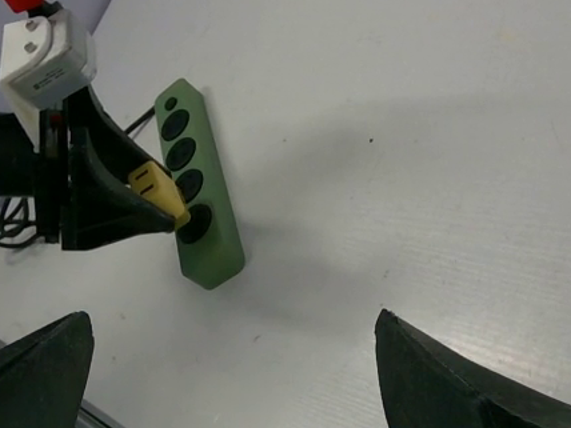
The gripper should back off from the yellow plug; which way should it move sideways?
right

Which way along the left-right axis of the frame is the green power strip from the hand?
left

